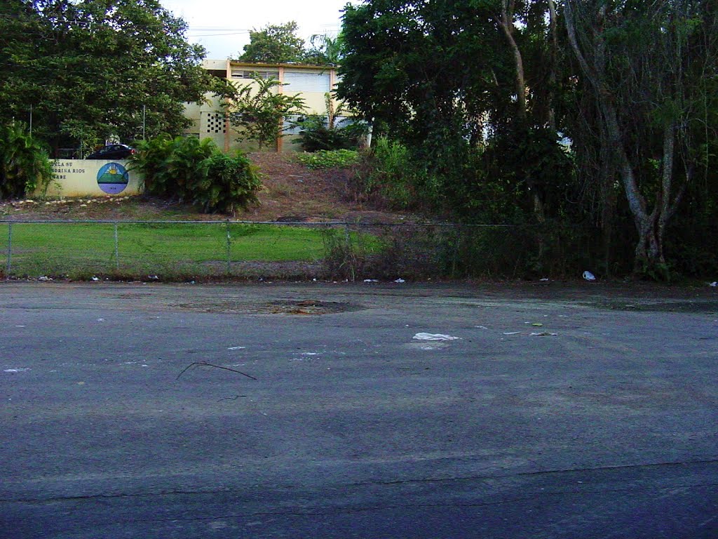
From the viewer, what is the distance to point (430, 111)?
19453 mm

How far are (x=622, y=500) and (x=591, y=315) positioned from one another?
898 centimetres

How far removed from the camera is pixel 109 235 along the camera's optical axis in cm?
2467

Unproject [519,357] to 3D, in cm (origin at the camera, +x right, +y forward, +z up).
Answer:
(202, 923, -111)

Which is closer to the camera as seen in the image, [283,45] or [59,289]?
[59,289]

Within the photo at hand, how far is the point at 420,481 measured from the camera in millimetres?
5094

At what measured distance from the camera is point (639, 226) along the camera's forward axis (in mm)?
18844

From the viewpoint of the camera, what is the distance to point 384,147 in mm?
32750

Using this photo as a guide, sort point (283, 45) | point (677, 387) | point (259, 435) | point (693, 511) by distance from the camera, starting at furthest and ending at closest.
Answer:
1. point (283, 45)
2. point (677, 387)
3. point (259, 435)
4. point (693, 511)

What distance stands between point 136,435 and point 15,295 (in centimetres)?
1038

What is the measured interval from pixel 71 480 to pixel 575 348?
6.97 meters

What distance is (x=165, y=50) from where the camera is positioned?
3972 cm

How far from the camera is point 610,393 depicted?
7.50 m

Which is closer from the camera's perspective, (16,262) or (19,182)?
(16,262)

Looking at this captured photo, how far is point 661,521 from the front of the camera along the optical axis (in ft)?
15.0

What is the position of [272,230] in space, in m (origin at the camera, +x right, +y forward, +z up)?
(-2.99, 25.33, 1.34)

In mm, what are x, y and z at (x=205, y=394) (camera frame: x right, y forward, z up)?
(-1507, 7207, -1231)

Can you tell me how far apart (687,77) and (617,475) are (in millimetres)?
13448

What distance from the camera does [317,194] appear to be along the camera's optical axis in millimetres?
35156

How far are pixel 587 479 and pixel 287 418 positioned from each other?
2.59 meters

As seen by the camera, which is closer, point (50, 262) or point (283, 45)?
point (50, 262)

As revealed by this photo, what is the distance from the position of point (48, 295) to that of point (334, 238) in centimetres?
703

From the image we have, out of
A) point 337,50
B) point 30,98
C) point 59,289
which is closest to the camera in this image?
point 59,289
